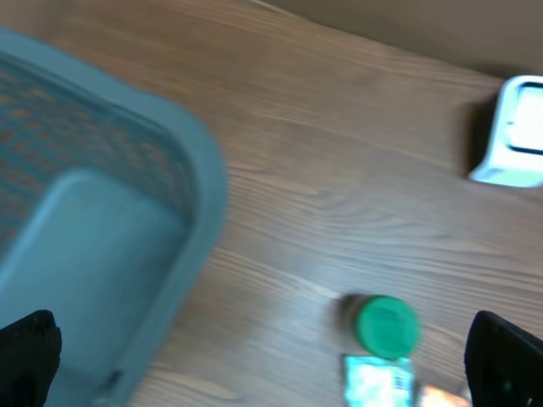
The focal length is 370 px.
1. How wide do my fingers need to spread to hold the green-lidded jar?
About 7.0 cm
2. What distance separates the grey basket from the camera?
About 48.9 cm
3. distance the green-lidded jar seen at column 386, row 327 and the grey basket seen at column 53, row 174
About 45.0 cm
